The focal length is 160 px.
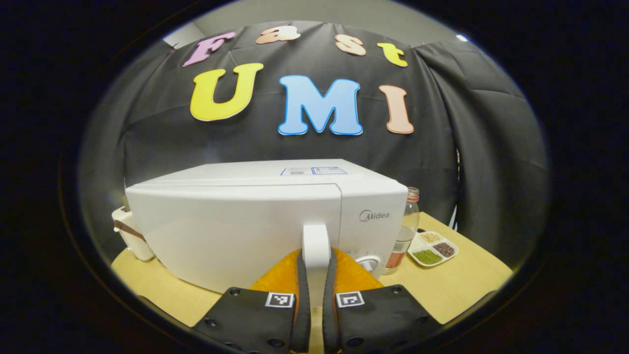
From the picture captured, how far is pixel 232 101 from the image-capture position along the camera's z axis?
514 mm

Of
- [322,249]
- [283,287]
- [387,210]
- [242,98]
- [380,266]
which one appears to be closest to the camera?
[283,287]

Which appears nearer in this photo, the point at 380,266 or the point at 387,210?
the point at 387,210

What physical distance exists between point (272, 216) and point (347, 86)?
732 millimetres

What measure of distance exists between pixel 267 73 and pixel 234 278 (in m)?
0.794

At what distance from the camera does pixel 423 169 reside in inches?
27.59

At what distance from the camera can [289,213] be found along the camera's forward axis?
146 mm

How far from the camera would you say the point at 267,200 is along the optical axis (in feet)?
0.465

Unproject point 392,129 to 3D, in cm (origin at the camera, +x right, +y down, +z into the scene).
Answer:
(38.4, -27.6, 66.4)

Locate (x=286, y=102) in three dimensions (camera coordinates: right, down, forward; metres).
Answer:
(-0.112, -0.359, 0.565)

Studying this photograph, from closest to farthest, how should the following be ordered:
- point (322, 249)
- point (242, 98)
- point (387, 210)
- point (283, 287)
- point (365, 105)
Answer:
1. point (283, 287)
2. point (322, 249)
3. point (387, 210)
4. point (242, 98)
5. point (365, 105)

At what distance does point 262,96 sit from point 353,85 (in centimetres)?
42.6

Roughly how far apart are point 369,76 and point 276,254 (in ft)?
2.997

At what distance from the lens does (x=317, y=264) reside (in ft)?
0.400

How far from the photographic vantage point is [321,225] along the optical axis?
148 mm

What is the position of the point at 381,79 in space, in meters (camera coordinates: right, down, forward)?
(0.369, -0.617, 0.637)

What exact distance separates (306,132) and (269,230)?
53.0 centimetres

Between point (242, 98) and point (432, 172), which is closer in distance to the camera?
point (242, 98)

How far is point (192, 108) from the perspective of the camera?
46.6cm

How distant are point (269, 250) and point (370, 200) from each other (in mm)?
125

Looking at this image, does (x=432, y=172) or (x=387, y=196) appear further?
(x=432, y=172)

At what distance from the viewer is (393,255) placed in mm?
264

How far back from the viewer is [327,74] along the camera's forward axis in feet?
1.914
